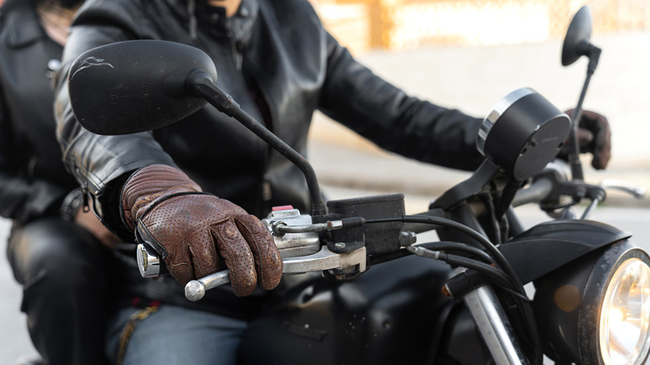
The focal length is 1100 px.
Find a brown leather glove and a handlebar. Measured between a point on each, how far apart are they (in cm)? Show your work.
Brown leather glove: pixel (198, 230), depth ~ 109.2 cm
Handlebar: pixel (320, 258), depth ~ 112.4 cm
Difference in the image plane ~ 12.4 cm
Depth difference = 112.4 - 109.2 = 3.2 cm
Total distance = sqrt(difference in the image plane**2 + depth difference**2) = sqrt(12.4**2 + 3.2**2) = 12.8 cm
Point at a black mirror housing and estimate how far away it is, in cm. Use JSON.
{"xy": [136, 85], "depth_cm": 110.9}
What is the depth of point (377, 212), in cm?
118.9
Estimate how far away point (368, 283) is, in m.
1.290
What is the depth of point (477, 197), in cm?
135.4
